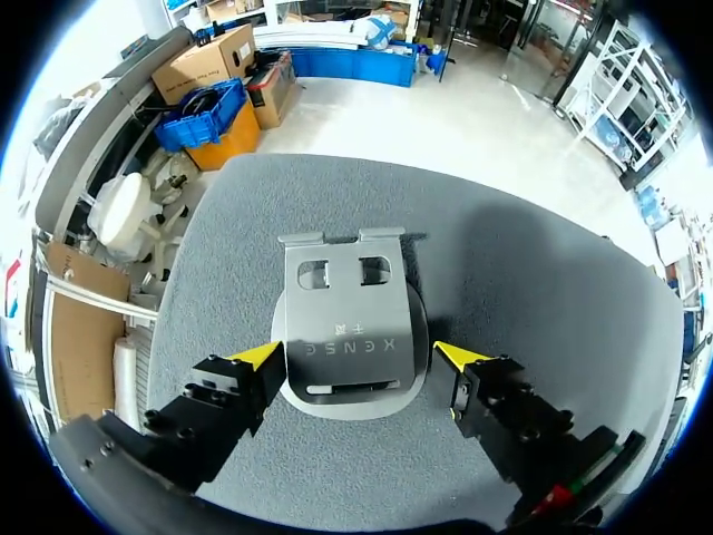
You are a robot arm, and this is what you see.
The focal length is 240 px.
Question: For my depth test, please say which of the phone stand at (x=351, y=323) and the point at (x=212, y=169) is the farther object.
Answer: The point at (x=212, y=169)

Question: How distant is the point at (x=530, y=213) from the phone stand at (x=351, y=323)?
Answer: ~161 millimetres

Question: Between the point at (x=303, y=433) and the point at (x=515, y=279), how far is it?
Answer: ~157 millimetres

